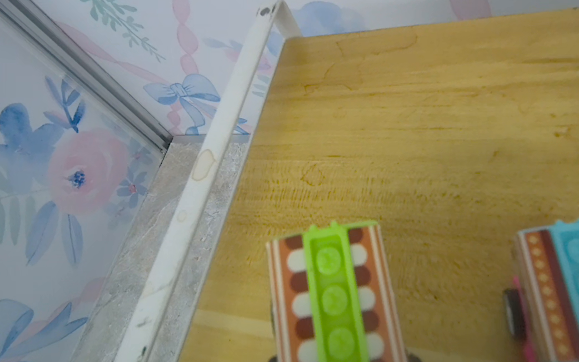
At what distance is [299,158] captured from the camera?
0.166m

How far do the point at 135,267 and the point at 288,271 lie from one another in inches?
24.36

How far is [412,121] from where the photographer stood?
0.495 ft

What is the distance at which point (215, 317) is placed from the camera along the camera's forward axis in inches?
5.79

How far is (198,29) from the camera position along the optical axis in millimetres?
521

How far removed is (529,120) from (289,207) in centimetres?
9.9

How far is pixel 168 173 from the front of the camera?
2.346ft

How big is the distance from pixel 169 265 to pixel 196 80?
0.527 metres

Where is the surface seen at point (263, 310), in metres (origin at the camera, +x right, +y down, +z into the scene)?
(-0.008, 0.044, 0.140)

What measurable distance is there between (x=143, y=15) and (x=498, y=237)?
0.542m

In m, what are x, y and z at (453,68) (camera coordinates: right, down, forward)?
(0.073, -0.047, 0.155)

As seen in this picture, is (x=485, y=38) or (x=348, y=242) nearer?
(x=348, y=242)

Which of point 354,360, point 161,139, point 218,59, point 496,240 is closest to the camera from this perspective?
point 354,360

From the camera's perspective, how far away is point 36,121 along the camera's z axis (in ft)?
2.004

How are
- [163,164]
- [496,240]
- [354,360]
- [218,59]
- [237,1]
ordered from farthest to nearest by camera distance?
[163,164]
[218,59]
[237,1]
[496,240]
[354,360]

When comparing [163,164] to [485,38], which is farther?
[163,164]

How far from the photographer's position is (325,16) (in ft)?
1.449

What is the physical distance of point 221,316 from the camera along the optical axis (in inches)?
5.75

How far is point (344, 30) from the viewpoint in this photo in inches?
17.70

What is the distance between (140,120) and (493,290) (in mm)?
724

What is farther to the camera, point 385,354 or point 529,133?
point 529,133

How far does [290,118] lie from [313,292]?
0.114m

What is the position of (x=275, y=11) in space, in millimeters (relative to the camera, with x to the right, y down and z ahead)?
(-6, -79, 185)
